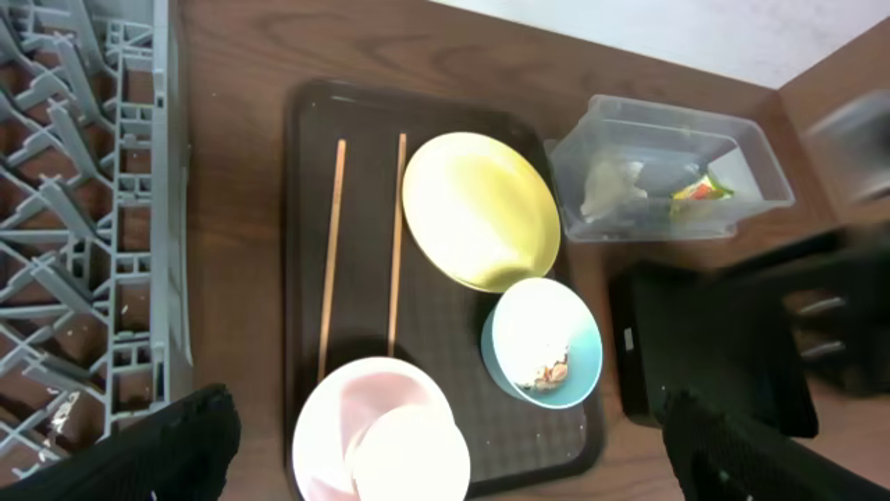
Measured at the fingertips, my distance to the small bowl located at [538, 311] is 0.376m.
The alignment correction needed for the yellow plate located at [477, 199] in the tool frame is 0.032m to the right and 0.094m down.
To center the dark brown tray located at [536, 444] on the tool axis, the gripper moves 0.082m to the right and 0.276m down.
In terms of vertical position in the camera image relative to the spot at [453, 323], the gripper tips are further down.
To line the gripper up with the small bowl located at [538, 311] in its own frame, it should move 0.092m to the right and 0.184m down.
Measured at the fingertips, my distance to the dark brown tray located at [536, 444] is 0.368m.
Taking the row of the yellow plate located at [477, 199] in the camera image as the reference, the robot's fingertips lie below it.
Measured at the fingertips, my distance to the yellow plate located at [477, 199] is 0.409m.
